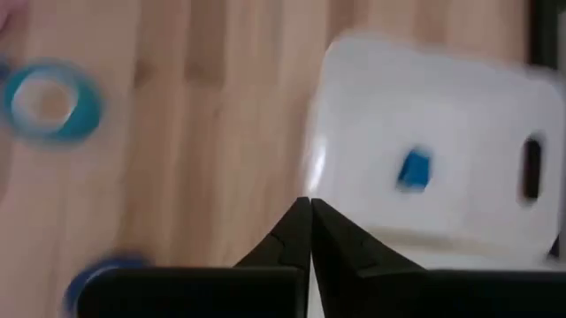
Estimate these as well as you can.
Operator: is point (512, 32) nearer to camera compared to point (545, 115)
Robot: no
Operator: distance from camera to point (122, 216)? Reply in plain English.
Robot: It's 24.7cm away.
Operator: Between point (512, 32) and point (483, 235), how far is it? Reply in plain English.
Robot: My estimate is 21.5cm.
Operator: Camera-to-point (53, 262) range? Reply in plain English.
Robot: The camera is 23.8cm from point (53, 262).
